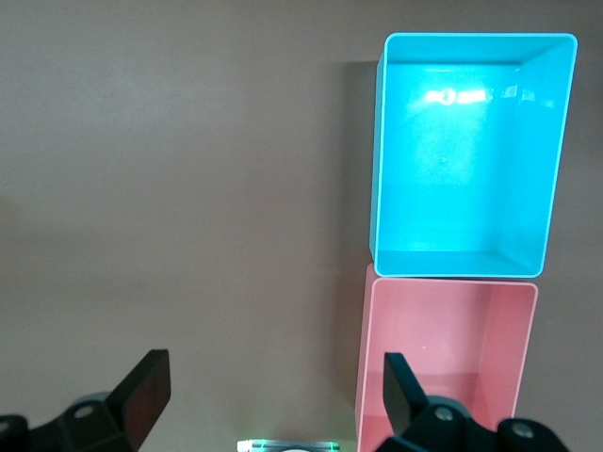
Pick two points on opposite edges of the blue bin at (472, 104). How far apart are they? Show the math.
True span: about 32.3 cm
Edge pixels: (467, 276), (477, 34)
Apparent span = sqrt((477 - 467)^2 + (276 - 34)^2) = 242 px
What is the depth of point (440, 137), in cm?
57.6
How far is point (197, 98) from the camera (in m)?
0.56
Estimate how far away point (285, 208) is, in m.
0.60
